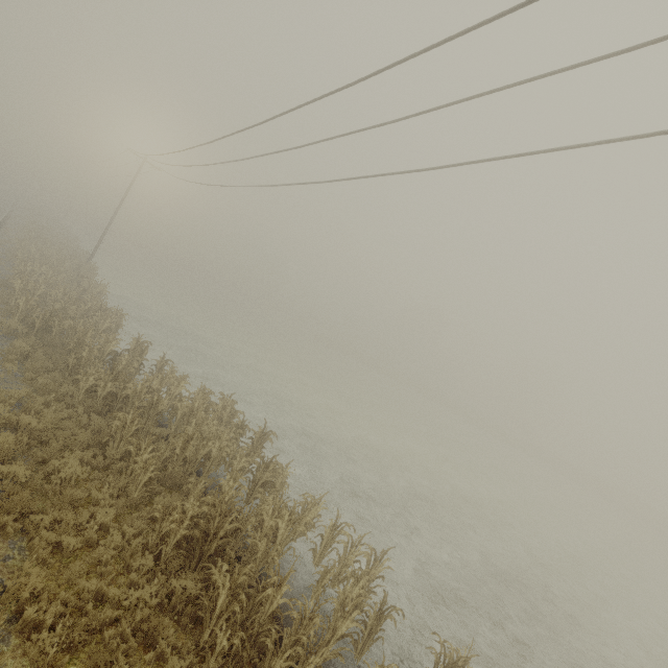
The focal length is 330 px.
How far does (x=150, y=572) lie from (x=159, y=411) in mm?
5919

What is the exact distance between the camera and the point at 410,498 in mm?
18016

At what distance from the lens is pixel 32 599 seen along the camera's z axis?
6039 mm

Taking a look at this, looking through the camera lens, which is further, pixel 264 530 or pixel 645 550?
pixel 645 550

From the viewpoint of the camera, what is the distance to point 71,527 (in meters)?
7.34

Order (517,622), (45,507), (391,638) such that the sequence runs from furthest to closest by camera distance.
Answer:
(517,622) > (391,638) > (45,507)

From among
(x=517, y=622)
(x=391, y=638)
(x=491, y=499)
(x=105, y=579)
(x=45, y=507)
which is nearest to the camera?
(x=105, y=579)

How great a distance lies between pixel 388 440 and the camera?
26.8m

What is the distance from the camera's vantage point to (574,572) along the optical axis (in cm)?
1869

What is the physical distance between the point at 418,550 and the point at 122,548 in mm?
10856

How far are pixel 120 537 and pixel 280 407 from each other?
14.8 metres

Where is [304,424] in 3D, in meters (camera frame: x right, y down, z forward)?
(-1.91, 5.78, 21.39)

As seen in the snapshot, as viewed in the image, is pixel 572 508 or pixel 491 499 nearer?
pixel 491 499

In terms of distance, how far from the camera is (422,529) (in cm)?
1534

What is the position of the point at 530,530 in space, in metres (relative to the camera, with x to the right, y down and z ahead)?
(12.92, 12.92, 21.94)

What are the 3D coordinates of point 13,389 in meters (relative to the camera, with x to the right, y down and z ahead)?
(-9.90, 1.72, 10.30)

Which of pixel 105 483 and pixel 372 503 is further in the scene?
pixel 372 503

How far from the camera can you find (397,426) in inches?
1321

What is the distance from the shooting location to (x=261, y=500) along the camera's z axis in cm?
1045

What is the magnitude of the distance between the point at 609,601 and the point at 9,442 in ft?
86.4

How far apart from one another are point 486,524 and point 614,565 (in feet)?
40.1
